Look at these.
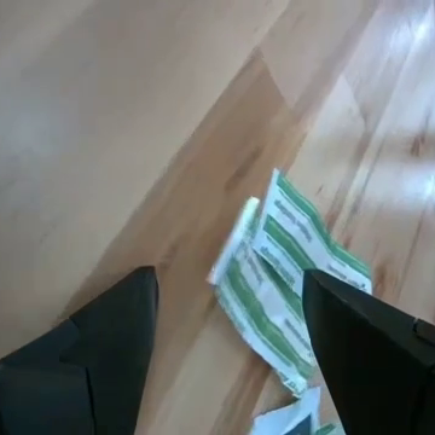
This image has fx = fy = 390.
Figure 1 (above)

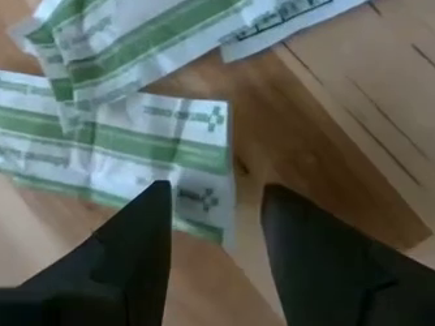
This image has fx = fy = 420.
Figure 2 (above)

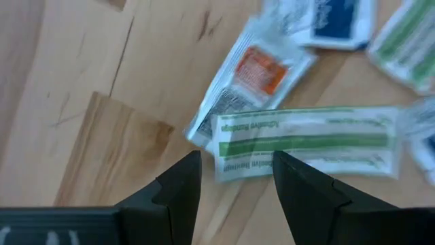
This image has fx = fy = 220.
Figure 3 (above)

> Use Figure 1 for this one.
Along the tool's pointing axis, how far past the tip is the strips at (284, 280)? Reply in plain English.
3.3 cm in the pointing direction.
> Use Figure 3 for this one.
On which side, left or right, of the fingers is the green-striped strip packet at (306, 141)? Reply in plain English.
Right, as far as I can tell.
